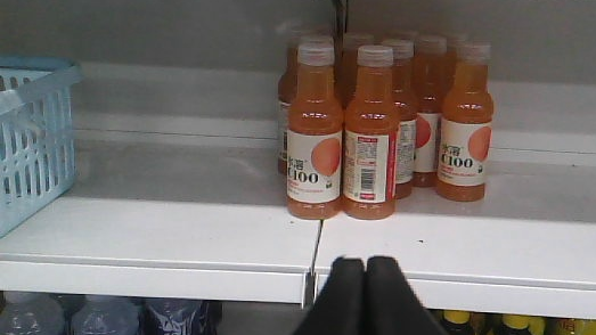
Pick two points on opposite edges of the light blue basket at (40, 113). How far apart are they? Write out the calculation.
Physical size ≈ 18.2 cm
Edge pixels: (40, 58), (40, 209)
Size in pixels = 209 - 58 = 151 px
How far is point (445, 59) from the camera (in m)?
0.715
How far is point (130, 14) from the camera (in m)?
0.808
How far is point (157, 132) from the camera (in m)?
0.864
